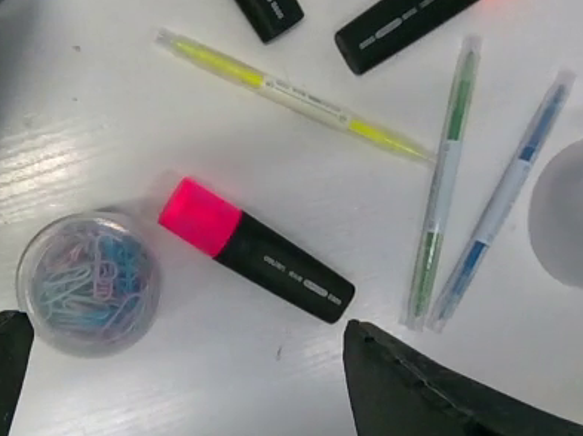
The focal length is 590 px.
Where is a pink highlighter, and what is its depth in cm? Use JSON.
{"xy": [198, 215], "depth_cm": 27.0}
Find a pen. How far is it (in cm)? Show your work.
Location: (514, 178)
Edge pixels: (434, 330), (570, 73)
Size in the image = sqrt((570 - 434)^2 + (330 - 73)^2) = 291 px
Real size ≈ 15.5 cm
Distance = focal length * real size / size in the image = 590 * 15.5 / 291 = 31.4 cm
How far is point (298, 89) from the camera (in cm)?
28.3
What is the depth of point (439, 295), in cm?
31.3
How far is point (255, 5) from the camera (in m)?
0.265
